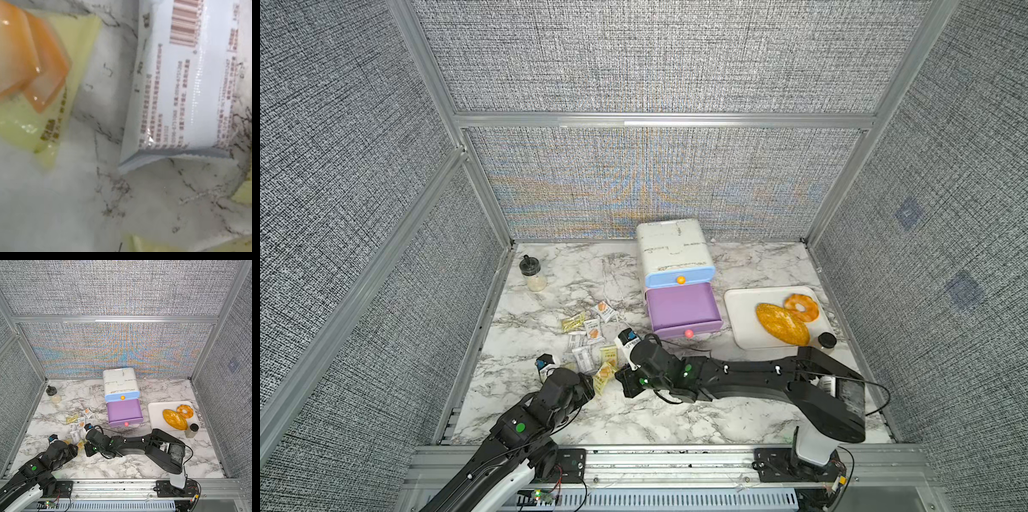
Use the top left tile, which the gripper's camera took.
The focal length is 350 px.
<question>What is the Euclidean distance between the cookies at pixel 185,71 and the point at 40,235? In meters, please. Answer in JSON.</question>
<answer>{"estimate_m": 0.076}</answer>
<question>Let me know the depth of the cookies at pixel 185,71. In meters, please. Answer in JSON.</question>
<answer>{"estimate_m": 0.130}</answer>
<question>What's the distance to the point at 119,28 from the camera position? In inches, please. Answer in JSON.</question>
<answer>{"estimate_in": 5.6}</answer>
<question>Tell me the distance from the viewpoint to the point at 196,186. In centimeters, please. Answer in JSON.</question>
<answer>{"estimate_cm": 15.1}</answer>
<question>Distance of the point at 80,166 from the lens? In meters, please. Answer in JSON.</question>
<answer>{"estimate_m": 0.132}</answer>
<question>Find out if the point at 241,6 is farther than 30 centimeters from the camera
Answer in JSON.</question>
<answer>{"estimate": false}</answer>
